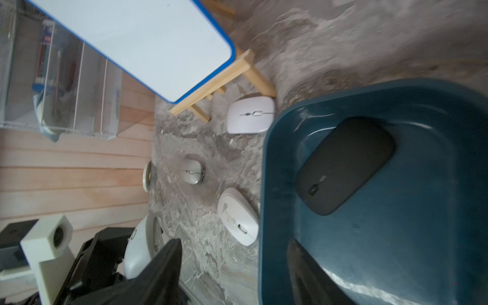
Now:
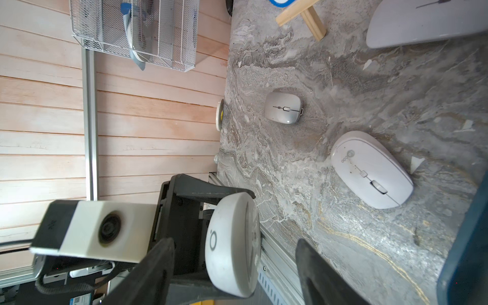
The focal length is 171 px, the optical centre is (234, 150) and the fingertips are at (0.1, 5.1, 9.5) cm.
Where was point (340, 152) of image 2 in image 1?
[221, 205]
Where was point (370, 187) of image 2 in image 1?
[239, 230]
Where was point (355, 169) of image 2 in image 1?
[229, 218]
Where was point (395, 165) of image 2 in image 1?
[247, 211]
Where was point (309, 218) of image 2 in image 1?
[216, 266]
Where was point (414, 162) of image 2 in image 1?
[258, 206]
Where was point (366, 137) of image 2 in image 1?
[234, 192]
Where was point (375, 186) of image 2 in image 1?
[241, 228]
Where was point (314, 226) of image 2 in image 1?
[220, 273]
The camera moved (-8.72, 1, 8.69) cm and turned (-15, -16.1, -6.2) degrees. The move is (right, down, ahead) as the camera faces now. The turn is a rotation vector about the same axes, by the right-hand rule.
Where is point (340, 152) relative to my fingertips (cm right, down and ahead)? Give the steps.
Match in image 1: (221, 205)
Lens distortion: small
With the camera's turn undone = (221, 205) rotated by (15, 16.1, 6.2) degrees = (266, 160)
Disparity in x = 266 - 340 = -74 px
Pixels from centre = 266 - 234 = 32 px
Depth = (focal length * move right - pixels from centre * move ahead) / disparity = (171 * (-8.72) - 32 * 8.69) / (-74) = (-1491.12 - 278.08) / (-74) = -1769.2 / (-74) = 23.9 cm
Right of the camera ~ 15.0 cm
Down from the camera ~ 0.3 cm
Offset = (right, down, depth) - fingertips = (15.0, 0.3, 23.9) - (0.1, 5.1, 9.5) = (14.9, -4.8, 14.4) cm
Between the fingers? no
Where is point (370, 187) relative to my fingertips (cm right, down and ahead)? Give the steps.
Match in image 1: (239, 230)
Lens distortion: small
With the camera's turn undone = (239, 230) rotated by (15, 16.1, 6.2) degrees = (280, 185)
Disparity in x = 280 - 370 = -90 px
Pixels from centre = 280 - 234 = 46 px
Depth = (focal length * move right - pixels from centre * move ahead) / disparity = (171 * (-8.72) - 46 * 8.69) / (-90) = (-1491.12 - 399.74) / (-90) = -1890.86 / (-90) = 21.0 cm
Right of the camera ~ 16.9 cm
Down from the camera ~ 4.3 cm
Offset = (right, down, depth) - fingertips = (16.9, 4.3, 21.0) - (0.1, 5.1, 9.5) = (16.8, -0.8, 11.5) cm
Between the fingers? no
